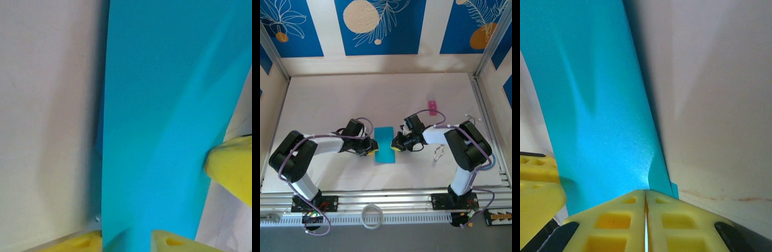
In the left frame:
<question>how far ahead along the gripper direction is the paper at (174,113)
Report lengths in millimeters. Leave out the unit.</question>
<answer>24</answer>
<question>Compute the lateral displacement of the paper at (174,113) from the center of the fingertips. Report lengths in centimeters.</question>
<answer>1.8 to the right</answer>
